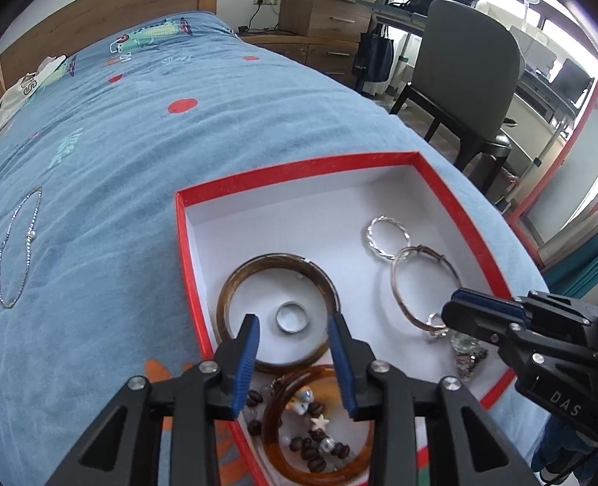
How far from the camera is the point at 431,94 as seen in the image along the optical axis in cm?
69.1

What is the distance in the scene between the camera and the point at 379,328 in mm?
148

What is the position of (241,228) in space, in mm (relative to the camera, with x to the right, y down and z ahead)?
(-41, -11, 172)

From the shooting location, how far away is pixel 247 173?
15.0 centimetres

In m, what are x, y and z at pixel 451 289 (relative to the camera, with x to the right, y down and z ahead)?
(0.125, 0.036, 0.169)

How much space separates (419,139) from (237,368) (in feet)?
1.231

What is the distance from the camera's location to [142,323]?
125 millimetres

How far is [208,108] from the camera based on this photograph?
0.876ft

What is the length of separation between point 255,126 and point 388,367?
255 mm

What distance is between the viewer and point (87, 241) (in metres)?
0.146

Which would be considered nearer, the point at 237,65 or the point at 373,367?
the point at 373,367

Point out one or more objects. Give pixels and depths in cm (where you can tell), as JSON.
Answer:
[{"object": "bead bracelet", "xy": [313, 434]}, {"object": "dark brown bangle", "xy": [234, 279]}, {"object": "amber bangle", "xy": [274, 426]}, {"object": "red-rimmed white box", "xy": [297, 166], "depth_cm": 16.4}, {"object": "small silver ring", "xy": [292, 316]}, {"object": "grey chair", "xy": [468, 67]}]

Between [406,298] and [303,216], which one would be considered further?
[303,216]

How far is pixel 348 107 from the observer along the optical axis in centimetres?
30.9

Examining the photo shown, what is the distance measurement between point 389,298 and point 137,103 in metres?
0.439

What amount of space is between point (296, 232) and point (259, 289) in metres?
0.050

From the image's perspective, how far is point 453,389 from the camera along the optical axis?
5.8cm

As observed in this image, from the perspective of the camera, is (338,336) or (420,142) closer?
(338,336)
